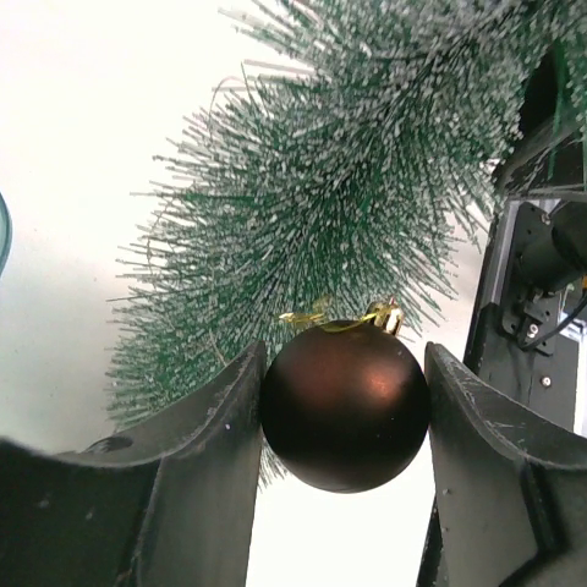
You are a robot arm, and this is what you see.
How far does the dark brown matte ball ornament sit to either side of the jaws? left: 0.1 cm
